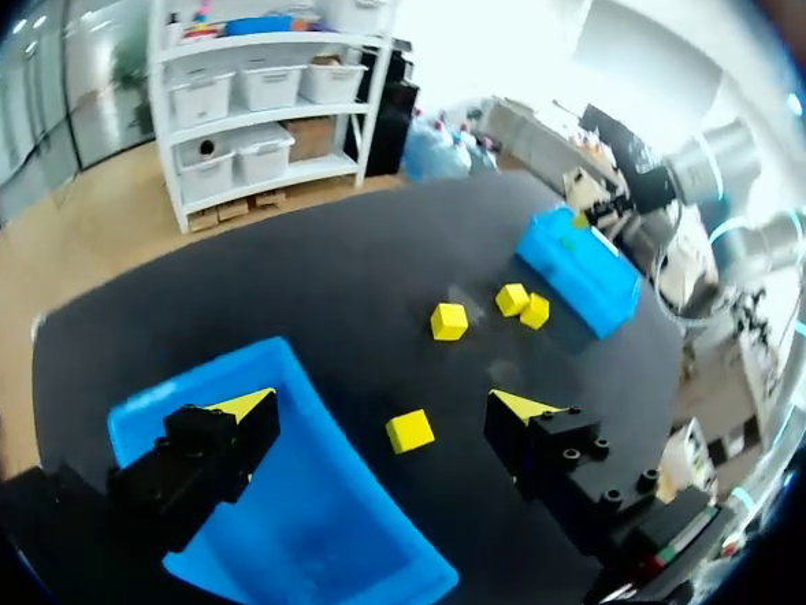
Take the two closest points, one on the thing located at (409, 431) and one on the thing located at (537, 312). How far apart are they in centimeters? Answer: 20.0
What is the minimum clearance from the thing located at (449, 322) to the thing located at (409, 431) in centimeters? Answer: 9.4
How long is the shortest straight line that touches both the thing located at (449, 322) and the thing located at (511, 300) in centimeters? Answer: 7.4
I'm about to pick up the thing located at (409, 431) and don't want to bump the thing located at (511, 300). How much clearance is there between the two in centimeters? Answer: 18.7
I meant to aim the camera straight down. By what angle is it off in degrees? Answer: 39
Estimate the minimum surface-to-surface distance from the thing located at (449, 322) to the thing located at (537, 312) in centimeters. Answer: 9.7
